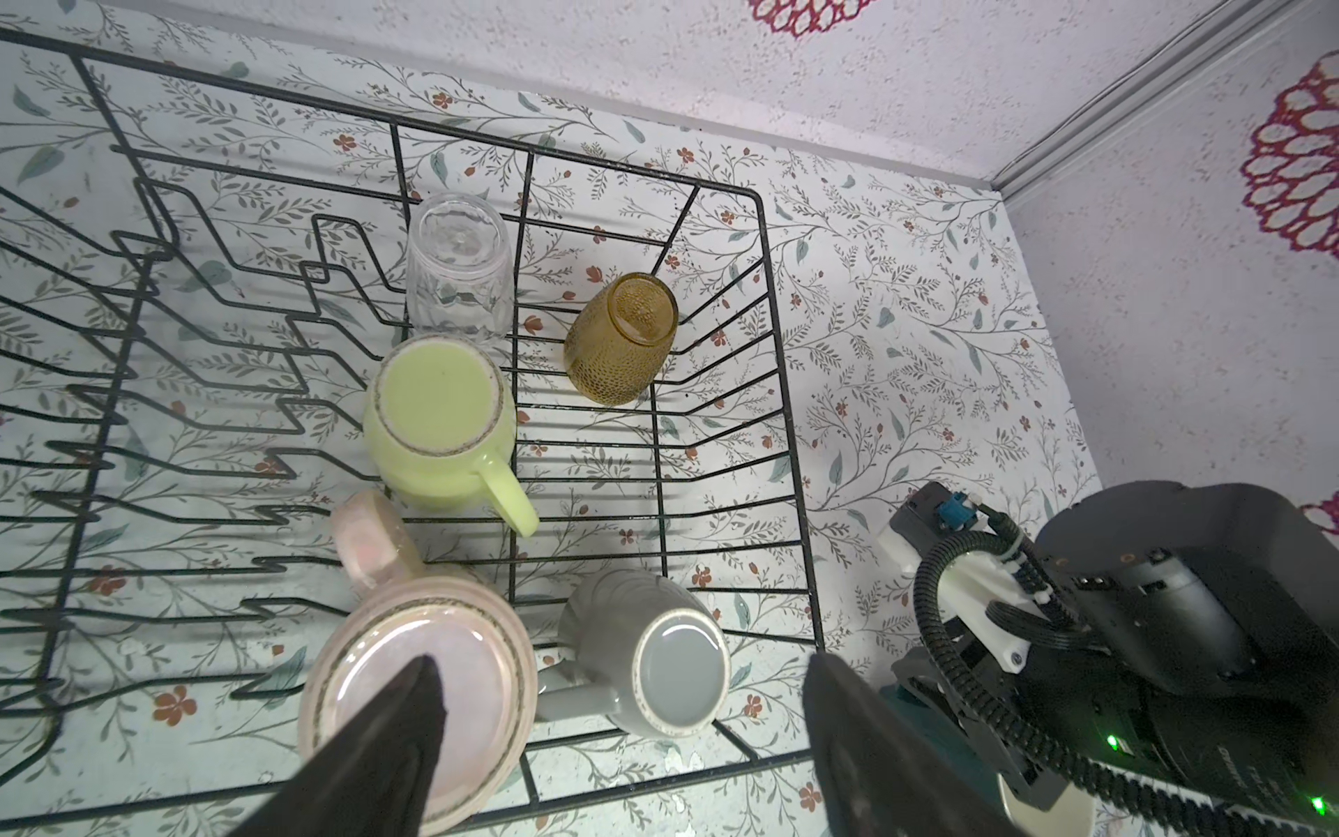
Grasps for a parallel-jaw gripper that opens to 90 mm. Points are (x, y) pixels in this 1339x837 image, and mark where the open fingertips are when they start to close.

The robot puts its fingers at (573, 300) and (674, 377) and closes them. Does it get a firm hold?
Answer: Yes

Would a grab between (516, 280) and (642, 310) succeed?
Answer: No

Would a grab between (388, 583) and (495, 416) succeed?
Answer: No

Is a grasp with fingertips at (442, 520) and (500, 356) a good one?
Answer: Yes

